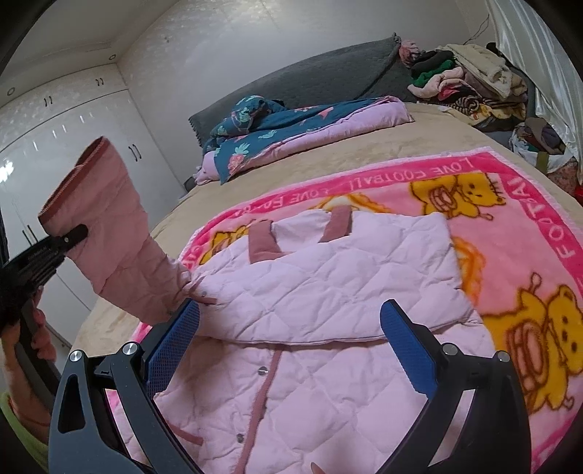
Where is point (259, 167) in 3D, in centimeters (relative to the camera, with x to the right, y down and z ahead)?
(-18.1, -42.8, 128.8)

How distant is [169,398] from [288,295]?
0.263 meters

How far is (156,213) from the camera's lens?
91.39 inches

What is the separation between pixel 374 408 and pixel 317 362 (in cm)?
9.3

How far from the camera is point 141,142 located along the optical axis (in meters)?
2.156

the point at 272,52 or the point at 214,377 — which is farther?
the point at 272,52

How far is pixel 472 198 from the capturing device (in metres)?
0.358

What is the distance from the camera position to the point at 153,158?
2.341m

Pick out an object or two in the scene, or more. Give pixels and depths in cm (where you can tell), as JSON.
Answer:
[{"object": "pale pink quilted jacket", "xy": [328, 284], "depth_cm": 29.2}, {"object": "snap placket", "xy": [262, 387], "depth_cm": 23.5}, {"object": "pink cartoon blanket", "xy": [517, 226]}, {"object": "teal floral quilt", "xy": [277, 128], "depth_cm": 134.0}]

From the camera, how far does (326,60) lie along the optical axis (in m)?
1.465

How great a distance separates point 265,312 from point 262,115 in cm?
147.8

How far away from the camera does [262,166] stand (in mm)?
1286

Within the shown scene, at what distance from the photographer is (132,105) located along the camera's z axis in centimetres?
197.1

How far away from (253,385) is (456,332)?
255 millimetres

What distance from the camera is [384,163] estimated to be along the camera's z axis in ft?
2.080

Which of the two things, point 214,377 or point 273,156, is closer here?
point 214,377

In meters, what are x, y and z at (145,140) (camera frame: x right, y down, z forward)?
(-1.852, -1.267, 2.212)
